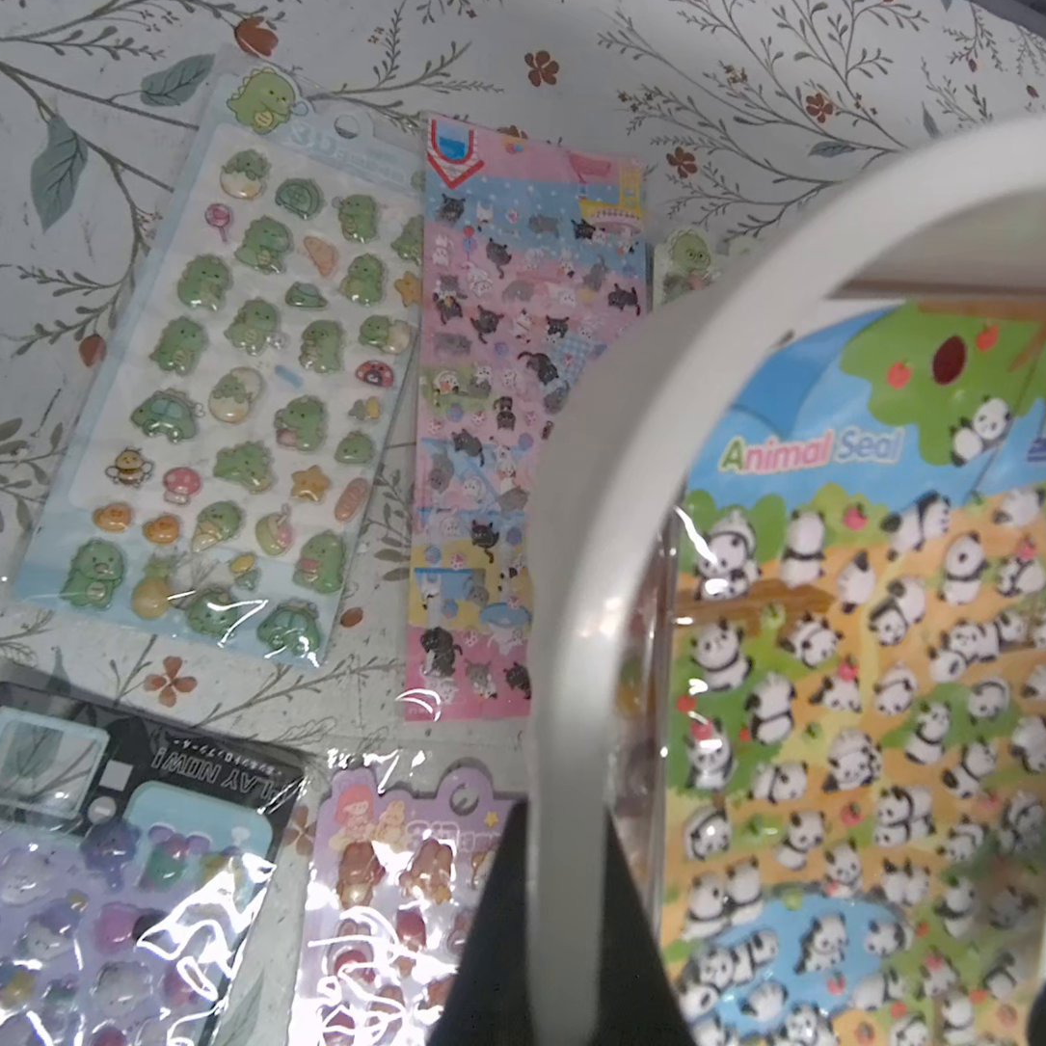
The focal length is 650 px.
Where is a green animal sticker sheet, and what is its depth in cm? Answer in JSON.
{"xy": [211, 489], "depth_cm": 22.1}
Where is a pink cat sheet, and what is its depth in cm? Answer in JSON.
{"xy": [539, 284], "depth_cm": 26.7}
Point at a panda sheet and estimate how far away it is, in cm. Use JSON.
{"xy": [898, 497], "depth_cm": 11.6}
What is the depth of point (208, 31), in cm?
24.8
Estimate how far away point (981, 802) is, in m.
0.136
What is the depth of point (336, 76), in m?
0.260
